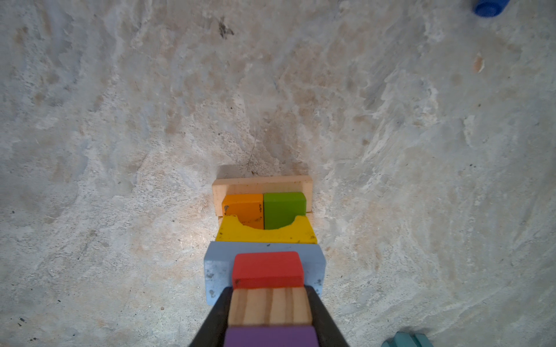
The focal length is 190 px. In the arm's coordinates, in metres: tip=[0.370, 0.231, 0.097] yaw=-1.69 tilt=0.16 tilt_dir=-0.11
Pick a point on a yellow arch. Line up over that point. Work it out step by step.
Yellow arch: pixel (264, 234)
Where the gripper would land: (265, 218)
Gap right in the picture ≈ 0.000 m
Gap up in the picture ≈ 0.017 m, after correcting for the viewing angle (in raw pixels, the point is below the landing spot)
Picture right, in the arm's axes = (cos(yaw), sin(yaw)) = (cos(-1.69), sin(-1.69)) = (-0.119, -0.993)
Picture up, in the arm's axes = (-sin(yaw), cos(yaw)) = (0.993, -0.119)
Move = gap right × picture right + gap up × picture up = 0.000 × (-0.119, -0.993) + 0.017 × (0.993, -0.119) = (0.017, -0.002) m
Goal = tip + move = (0.370, 0.231) + (0.017, -0.002) = (0.387, 0.229) m
Distance to move = √(0.017² + (-0.002)²) = 0.017 m
Already lined up (within 0.02 m)? 0.017 < 0.02, so yes
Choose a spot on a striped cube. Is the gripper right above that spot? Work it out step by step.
Striped cube: pixel (270, 307)
Where the gripper would land: (265, 218)
Gap right in the picture ≈ 0.002 m
Gap up in the picture ≈ 0.016 m, after correcting for the viewing angle (in raw pixels, the point is below the landing spot)
Picture right, in the arm's axes = (cos(yaw), sin(yaw)) = (cos(-1.69), sin(-1.69)) = (-0.119, -0.993)
Picture up, in the arm's axes = (-sin(yaw), cos(yaw)) = (0.993, -0.119)
Move = gap right × picture right + gap up × picture up = 0.002 × (-0.119, -0.993) + 0.016 × (0.993, -0.119) = (0.016, -0.004) m
Goal = tip + move = (0.370, 0.231) + (0.016, -0.004) = (0.386, 0.227) m
Distance to move = √(0.016² + (-0.004)²) = 0.016 m
Lined up (within 0.02 m)? 0.016 < 0.02, so yes
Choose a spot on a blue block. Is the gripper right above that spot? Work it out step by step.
Blue block: pixel (216, 271)
Where the gripper would land: (265, 218)
Gap right in the picture ≈ -0.023 m
Gap up in the picture ≈ 0.010 m, after correcting for the viewing angle (in raw pixels, the point is below the landing spot)
Picture right, in the arm's axes = (cos(yaw), sin(yaw)) = (cos(-1.69), sin(-1.69)) = (-0.119, -0.993)
Picture up, in the arm's axes = (-sin(yaw), cos(yaw)) = (0.993, -0.119)
Move = gap right × picture right + gap up × picture up = -0.023 × (-0.119, -0.993) + 0.010 × (0.993, -0.119) = (0.013, 0.022) m
Goal = tip + move = (0.370, 0.231) + (0.013, 0.022) = (0.383, 0.253) m
Distance to move = √(0.013² + 0.022²) = 0.026 m
Lined up (within 0.02 m)? 0.026 ≥ 0.02, so no
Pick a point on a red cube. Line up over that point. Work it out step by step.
Red cube: pixel (268, 269)
Where the gripper would land: (265, 218)
Gap right in the picture ≈ 0.002 m
Gap up in the picture ≈ 0.020 m, after correcting for the viewing angle (in raw pixels, the point is below the landing spot)
Picture right, in the arm's axes = (cos(yaw), sin(yaw)) = (cos(-1.69), sin(-1.69)) = (-0.119, -0.993)
Picture up, in the arm's axes = (-sin(yaw), cos(yaw)) = (0.993, -0.119)
Move = gap right × picture right + gap up × picture up = 0.002 × (-0.119, -0.993) + 0.020 × (0.993, -0.119) = (0.020, -0.004) m
Goal = tip + move = (0.370, 0.231) + (0.020, -0.004) = (0.390, 0.227) m
Distance to move = √(0.020² + (-0.004)²) = 0.02040 m
Already lined up (within 0.02 m)? 0.02040 ≥ 0.02, so no
